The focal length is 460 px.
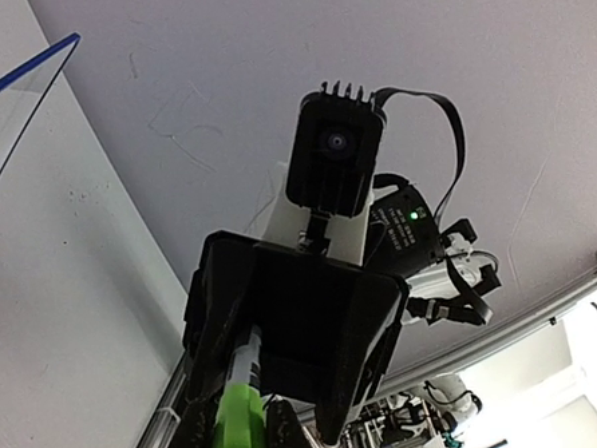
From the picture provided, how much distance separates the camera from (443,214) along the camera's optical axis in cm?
76.5

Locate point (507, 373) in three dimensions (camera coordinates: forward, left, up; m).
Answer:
(3.798, -1.954, -1.398)

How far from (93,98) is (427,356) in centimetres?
79.0

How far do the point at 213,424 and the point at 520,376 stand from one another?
14.748 ft

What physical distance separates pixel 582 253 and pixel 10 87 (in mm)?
920

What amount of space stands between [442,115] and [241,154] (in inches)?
13.52

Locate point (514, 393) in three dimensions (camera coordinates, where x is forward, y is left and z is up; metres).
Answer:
(3.844, -2.079, -1.629)

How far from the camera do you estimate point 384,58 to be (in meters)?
0.70

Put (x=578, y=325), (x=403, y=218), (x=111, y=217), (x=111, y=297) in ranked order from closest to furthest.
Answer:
1. (x=403, y=218)
2. (x=111, y=297)
3. (x=111, y=217)
4. (x=578, y=325)

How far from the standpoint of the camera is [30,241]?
0.46 m

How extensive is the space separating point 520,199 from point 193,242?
590 mm

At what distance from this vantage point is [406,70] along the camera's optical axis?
702 mm

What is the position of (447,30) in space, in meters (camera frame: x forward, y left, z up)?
(0.678, -0.253, 0.311)

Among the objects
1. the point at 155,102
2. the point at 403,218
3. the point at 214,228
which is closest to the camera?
the point at 403,218

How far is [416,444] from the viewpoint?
87.16 inches

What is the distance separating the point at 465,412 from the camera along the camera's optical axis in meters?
1.95

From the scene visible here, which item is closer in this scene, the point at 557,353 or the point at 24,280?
the point at 24,280

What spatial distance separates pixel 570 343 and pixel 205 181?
4.19m

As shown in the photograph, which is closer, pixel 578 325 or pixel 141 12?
pixel 141 12

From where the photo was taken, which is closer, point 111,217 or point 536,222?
point 111,217

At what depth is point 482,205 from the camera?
75.6cm

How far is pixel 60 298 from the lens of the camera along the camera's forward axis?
47.4 cm

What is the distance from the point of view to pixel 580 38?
2.173 ft
